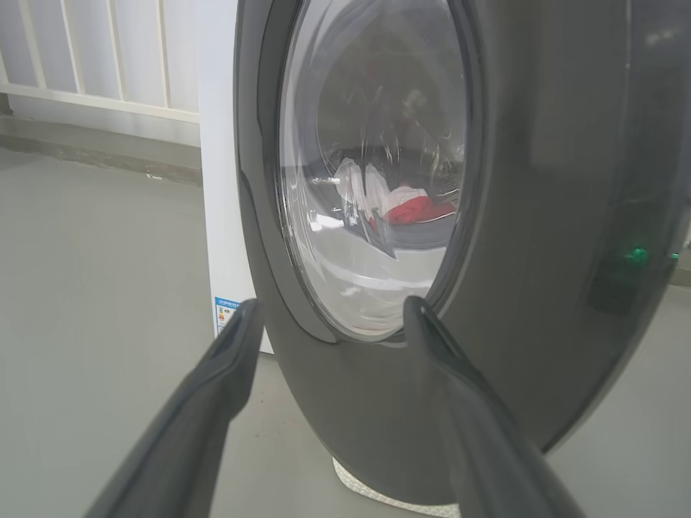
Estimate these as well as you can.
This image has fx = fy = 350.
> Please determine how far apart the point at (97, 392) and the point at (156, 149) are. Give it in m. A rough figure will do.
1.2 m
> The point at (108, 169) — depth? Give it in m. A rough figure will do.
1.5 m
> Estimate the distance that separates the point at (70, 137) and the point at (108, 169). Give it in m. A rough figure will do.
0.2 m
